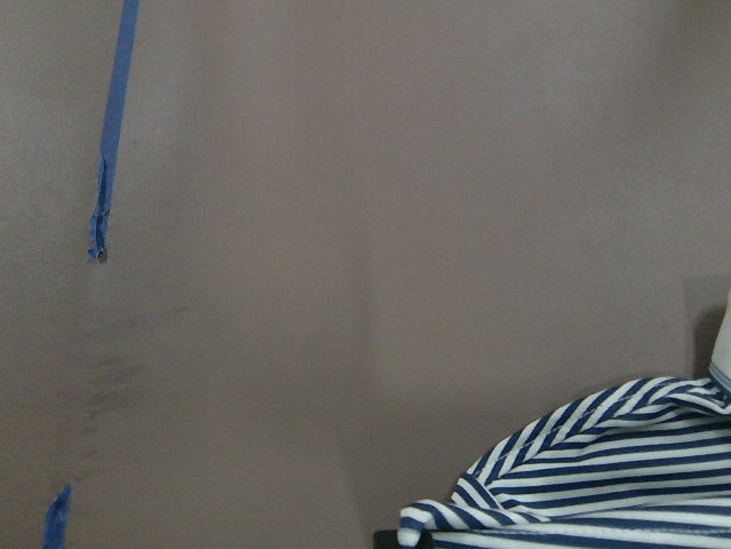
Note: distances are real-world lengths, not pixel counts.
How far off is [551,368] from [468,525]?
82 millimetres

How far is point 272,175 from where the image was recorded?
10.74 inches

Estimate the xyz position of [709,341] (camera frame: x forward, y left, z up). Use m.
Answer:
(0.237, -0.154, -0.029)

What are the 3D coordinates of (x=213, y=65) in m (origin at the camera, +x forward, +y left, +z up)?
(0.294, 0.085, 0.117)

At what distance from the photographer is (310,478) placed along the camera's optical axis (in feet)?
0.758

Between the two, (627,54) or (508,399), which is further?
(627,54)

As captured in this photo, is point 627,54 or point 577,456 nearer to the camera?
point 577,456

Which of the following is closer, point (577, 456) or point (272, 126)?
point (577, 456)

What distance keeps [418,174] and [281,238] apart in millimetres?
76

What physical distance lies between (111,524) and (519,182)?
0.803 ft

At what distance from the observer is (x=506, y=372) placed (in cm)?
23.9

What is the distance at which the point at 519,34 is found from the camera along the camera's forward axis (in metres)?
0.288

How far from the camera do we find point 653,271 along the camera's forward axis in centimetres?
24.7

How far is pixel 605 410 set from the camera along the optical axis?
0.225 m

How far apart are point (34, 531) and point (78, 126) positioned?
202 mm

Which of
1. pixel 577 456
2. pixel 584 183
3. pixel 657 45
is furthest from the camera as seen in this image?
pixel 657 45

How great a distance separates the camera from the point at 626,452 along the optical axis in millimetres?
222

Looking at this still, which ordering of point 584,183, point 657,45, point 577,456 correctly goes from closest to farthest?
point 577,456, point 584,183, point 657,45

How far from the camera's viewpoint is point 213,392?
0.244 m

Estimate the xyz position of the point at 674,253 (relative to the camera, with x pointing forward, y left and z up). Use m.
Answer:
(0.249, -0.145, 0.011)

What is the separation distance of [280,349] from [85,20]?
23.0 cm

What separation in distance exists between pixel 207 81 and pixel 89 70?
7.0 cm

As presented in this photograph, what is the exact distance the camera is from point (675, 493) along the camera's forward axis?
217 millimetres
